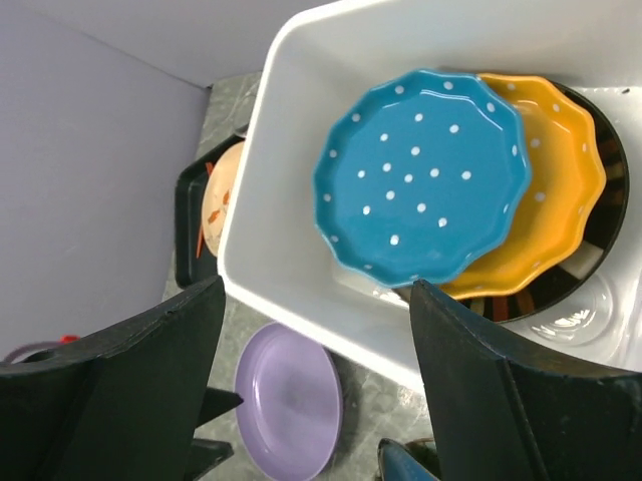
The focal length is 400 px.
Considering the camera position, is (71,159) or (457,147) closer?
(457,147)

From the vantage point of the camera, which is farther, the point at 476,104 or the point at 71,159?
the point at 71,159

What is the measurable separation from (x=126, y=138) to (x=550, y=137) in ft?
2.375

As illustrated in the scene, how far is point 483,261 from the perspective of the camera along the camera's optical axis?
0.327 m

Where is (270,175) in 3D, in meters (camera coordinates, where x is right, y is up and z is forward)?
(-0.061, 0.065, 0.413)

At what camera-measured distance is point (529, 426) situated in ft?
0.195

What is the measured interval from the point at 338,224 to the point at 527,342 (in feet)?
1.011

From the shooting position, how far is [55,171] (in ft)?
2.218

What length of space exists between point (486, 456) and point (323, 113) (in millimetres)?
404

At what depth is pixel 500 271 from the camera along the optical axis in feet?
1.039

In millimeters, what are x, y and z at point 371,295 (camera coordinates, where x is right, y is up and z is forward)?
(48, -63, 442)

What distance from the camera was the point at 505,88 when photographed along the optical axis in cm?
33.1

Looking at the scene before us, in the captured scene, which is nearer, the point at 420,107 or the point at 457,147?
the point at 457,147

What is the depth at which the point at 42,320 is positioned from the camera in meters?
0.693

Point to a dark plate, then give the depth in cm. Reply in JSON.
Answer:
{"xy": [594, 252], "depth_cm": 28.1}

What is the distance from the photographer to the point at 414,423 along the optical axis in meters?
0.412

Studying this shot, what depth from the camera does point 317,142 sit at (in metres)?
0.441

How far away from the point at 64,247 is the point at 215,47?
44.2 centimetres
